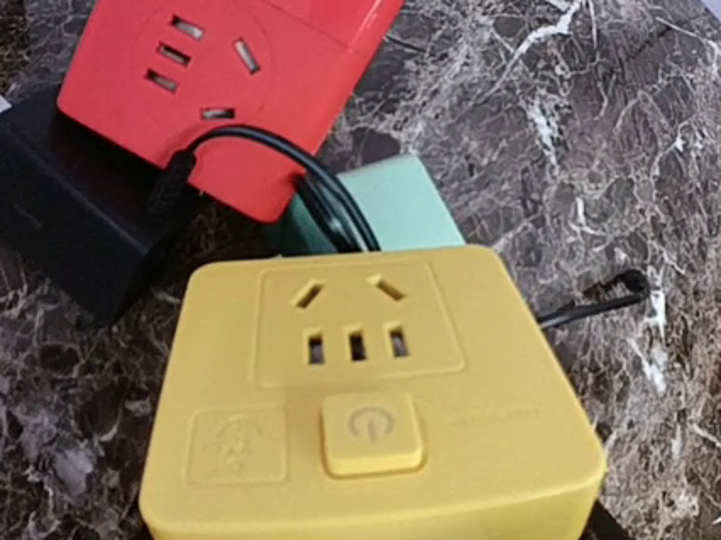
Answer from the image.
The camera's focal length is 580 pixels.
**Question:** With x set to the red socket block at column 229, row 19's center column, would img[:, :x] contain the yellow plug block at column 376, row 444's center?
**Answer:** No

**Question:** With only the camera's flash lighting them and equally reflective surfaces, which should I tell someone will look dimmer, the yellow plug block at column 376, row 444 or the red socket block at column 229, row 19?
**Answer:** The red socket block

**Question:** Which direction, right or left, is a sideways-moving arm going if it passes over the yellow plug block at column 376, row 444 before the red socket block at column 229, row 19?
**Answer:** Left

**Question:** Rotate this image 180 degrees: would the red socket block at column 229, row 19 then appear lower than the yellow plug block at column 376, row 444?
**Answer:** Yes

